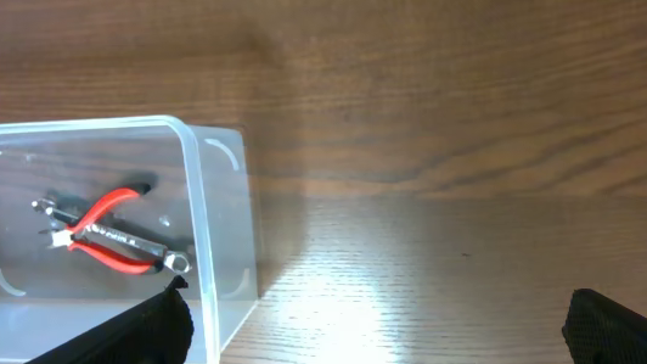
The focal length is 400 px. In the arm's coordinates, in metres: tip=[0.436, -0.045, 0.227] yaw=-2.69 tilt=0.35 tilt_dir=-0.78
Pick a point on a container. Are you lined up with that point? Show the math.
Container: pixel (63, 160)
Going straight down, the gripper lands at: (410, 192)
Error right in the image ≈ -0.324 m
Error up in the image ≈ 0.024 m
Image right, in the arm's axes = (cos(yaw), sin(yaw)) = (cos(-2.69), sin(-2.69)) = (-0.900, -0.436)
Image up, in the arm's axes = (-sin(yaw), cos(yaw)) = (0.436, -0.900)
Move = error right × image right + error up × image up = -0.324 × (-0.900, -0.436) + 0.024 × (0.436, -0.900) = (0.302, 0.120) m
New position = tip + move = (0.436, -0.045) + (0.302, 0.120) = (0.738, 0.075) m
Distance to move = √(0.302² + 0.120²) = 0.325 m
Lined up (within 0.02 m)? 0.325 ≥ 0.02, so no
